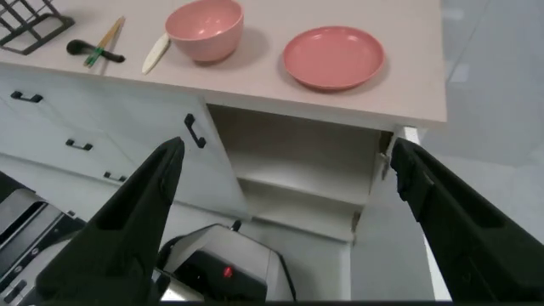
Question: Which one is closer up, the surface at (224, 121) or the surface at (519, 151)?
Answer: surface at (224, 121)

Question: Estimate the camera's range to the surface at (381, 144). [cm]
Answer: 52

Question: From where this photo was taken, how far away is the surface at (465, 70) in cm?
Answer: 91

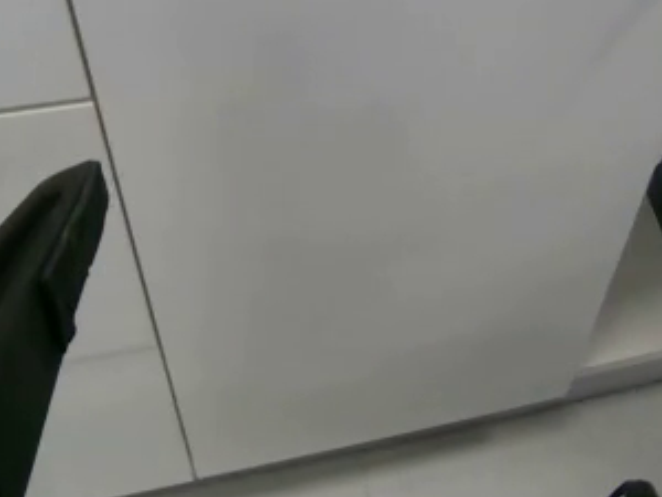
Question: Which one is closer up, the surface at (466, 387) or the closed cabinet door seen at (358, 107)?
Answer: closed cabinet door seen at (358, 107)

Question: Estimate the camera's range to the surface at (343, 38). [cm]
Answer: 41

Question: From where this photo was taken, how far away is the surface at (365, 339) in cm?
Answer: 60

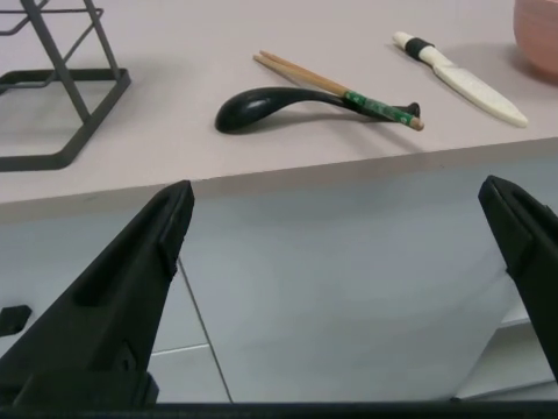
Question: Which one is closer up, the spoon seen at (251, 108) or the surface at (230, 314)?
Answer: spoon seen at (251, 108)

Question: Estimate the camera's range to the surface at (59, 225). [cm]
Answer: 29

Question: From where this photo was taken, how far away is the surface at (21, 315) in cm?
Answer: 35

